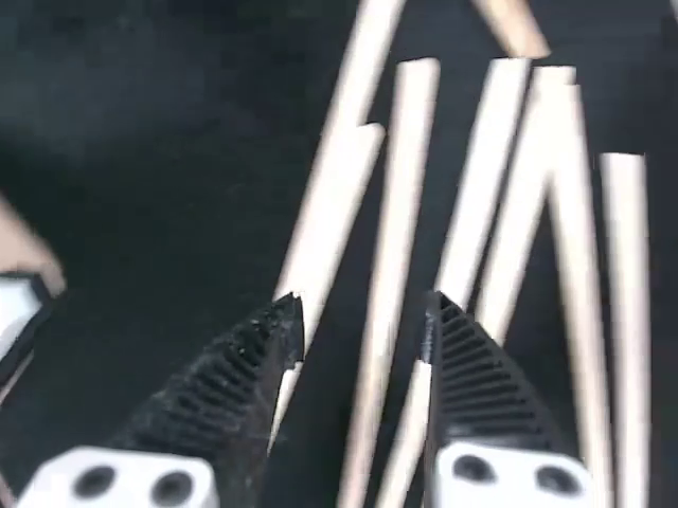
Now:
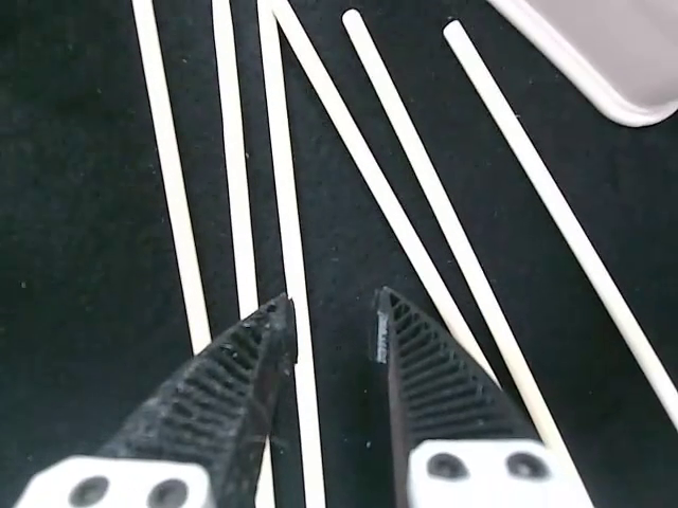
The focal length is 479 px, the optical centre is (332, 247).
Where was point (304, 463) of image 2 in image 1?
out of view
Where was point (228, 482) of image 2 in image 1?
on the gripper
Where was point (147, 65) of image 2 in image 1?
[396, 130]
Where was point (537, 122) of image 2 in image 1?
out of view
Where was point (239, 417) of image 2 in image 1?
on the gripper
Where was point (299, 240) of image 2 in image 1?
hidden
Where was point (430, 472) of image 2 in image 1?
on the gripper
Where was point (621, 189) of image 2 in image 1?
out of view
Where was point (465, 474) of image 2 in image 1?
on the gripper
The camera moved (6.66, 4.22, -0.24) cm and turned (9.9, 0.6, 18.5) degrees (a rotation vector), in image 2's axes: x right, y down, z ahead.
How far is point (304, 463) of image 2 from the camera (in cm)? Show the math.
In image 1: out of view, so can't triangulate
Depth ≈ 15.1 cm
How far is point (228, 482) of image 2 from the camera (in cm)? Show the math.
In image 1: it moves with the camera, so can't triangulate
Depth ≈ 7.9 cm
